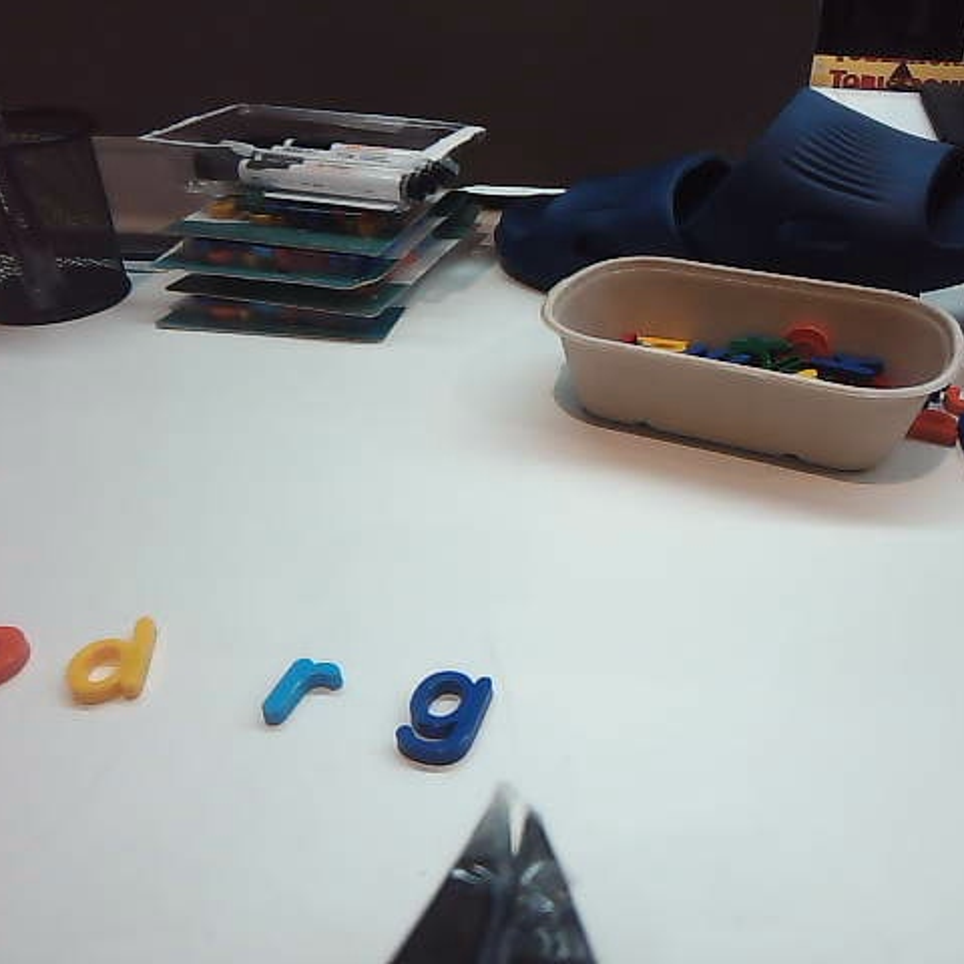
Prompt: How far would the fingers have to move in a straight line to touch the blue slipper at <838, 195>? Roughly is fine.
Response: Around 43 cm

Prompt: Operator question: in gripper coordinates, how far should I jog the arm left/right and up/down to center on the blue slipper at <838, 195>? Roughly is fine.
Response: Right by 12 cm, then down by 4 cm

